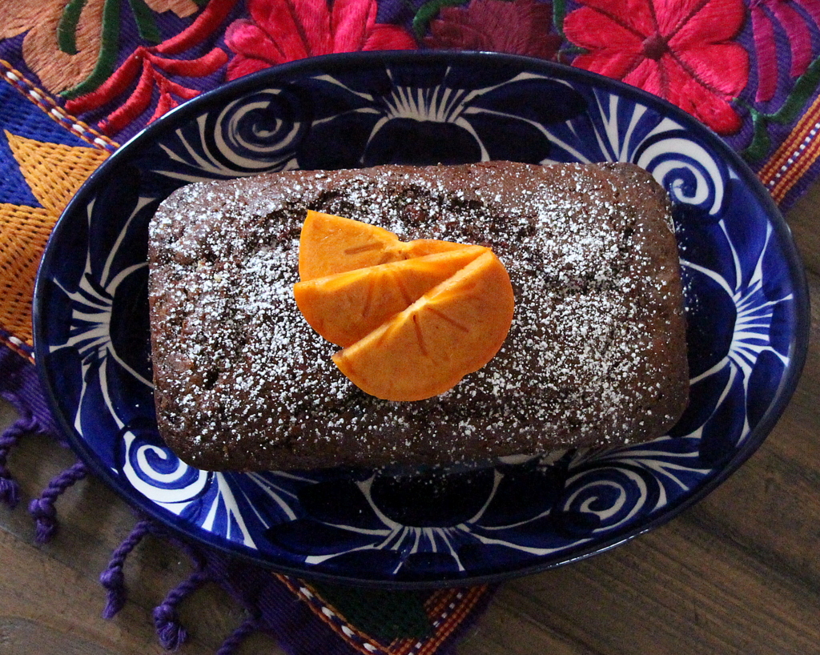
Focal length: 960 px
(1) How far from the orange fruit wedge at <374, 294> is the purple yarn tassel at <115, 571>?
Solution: 7.3 in
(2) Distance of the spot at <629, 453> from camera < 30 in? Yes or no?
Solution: Yes
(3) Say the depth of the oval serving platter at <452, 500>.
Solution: 16.7 in
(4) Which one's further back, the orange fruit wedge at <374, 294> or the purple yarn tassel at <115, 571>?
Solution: The purple yarn tassel
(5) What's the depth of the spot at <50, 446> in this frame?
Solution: 17.1 in
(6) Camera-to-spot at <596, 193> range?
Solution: 15.6 in
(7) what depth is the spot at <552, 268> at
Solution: 15.2 in
